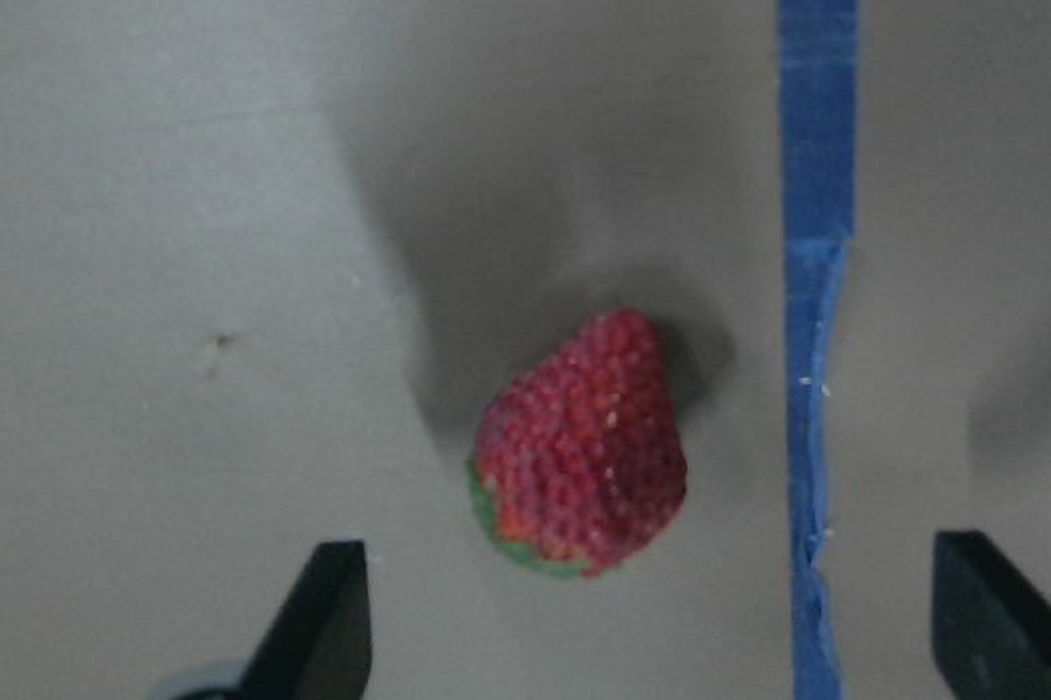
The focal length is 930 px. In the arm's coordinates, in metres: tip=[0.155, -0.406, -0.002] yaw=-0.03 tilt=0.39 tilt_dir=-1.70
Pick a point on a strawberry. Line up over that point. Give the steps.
Strawberry: at (578, 465)
Spot straight below the gripper: (643, 521)
Error right in the image ≈ -0.010 m
Error up in the image ≈ 0.039 m
Image right, in the arm's axes = (cos(yaw), sin(yaw)) = (cos(-0.03), sin(-0.03)) = (1.000, -0.030)
Image up, in the arm's axes = (-sin(yaw), cos(yaw)) = (0.030, 1.000)
Move = error right × image right + error up × image up = -0.010 × (1.000, -0.030) + 0.039 × (0.030, 1.000) = (-0.009, 0.039) m
New position = tip + move = (0.155, -0.406) + (-0.009, 0.039) = (0.146, -0.367) m
Distance to move = √((-0.009)² + 0.039²) = 0.040 m
Already lined up (within 0.02 m)? 0.040 ≥ 0.02, so no
